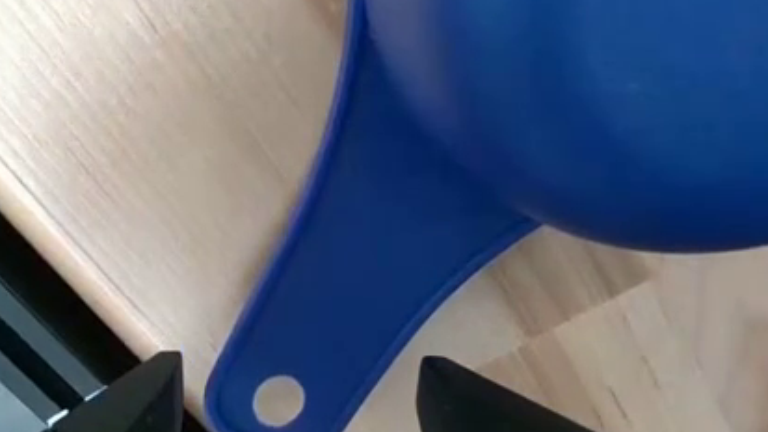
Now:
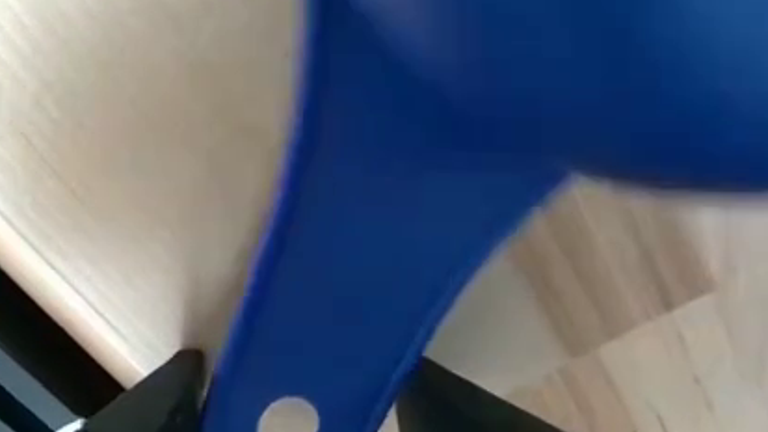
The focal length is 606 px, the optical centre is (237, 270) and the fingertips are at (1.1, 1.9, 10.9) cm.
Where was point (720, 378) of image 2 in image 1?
[664, 358]
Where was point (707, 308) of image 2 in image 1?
[646, 294]
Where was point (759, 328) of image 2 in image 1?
[693, 312]
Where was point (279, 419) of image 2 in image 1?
[272, 394]
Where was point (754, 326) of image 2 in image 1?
[688, 311]
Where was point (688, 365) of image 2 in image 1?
[634, 345]
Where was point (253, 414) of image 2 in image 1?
[251, 387]
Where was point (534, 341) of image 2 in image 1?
[497, 322]
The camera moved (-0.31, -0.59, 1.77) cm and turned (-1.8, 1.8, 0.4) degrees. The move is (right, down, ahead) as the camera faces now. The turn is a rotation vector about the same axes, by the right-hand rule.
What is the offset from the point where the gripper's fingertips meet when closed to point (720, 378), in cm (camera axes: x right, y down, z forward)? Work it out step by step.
Match in image 1: (664, 358)
Lens distortion: small
Without the rotation = (664, 358) rotated by (1.8, -1.8, -0.4) degrees = (635, 334)
Parallax in x = 635 - 720 = -85 px
Pixels from centre = 635 - 237 = 398 px
Depth = (focal length * move right - pixels from centre * move ahead) / parallax = (606 * (-0.31) - 398 * 1.77) / (-85) = (-187.86 - 704.46) / (-85) = -892.32 / (-85) = 10.5 cm
Right of the camera = (x - centre x) * depth / focal length = (720 - 237) * 10.5 / 606 = 8.4 cm
Down from the camera = (y - centre y) * depth / focal length = (378 - 270) * 10.5 / 606 = 1.9 cm
Offset = (right, down, depth) - fingertips = (8.4, 1.9, 10.5) - (1.1, 1.9, 10.9) = (7.3, 0.0, -0.4) cm
Would closing now pinch that exact spot? no
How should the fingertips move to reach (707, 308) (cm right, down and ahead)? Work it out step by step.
Match in image 1: (646, 294)
Lens distortion: small
Without the rotation = (646, 294) rotated by (1.8, -1.8, -0.4) degrees = (619, 272)
Parallax in x = 619 - 707 = -88 px
Pixels from centre = 619 - 237 = 382 px
Depth = (focal length * move right - pixels from centre * move ahead) / parallax = (606 * (-0.31) - 382 * 1.77) / (-88) = (-187.86 - 676.14) / (-88) = -864 / (-88) = 9.8 cm
Right of the camera = (x - centre x) * depth / focal length = (707 - 237) * 9.8 / 606 = 7.6 cm
Down from the camera = (y - centre y) * depth / focal length = (308 - 270) * 9.8 / 606 = 0.6 cm
Offset = (right, down, depth) - fingertips = (7.6, 0.6, 9.8) - (1.1, 1.9, 10.9) = (6.5, -1.3, -1.1) cm
Would closing now pinch that exact spot? no
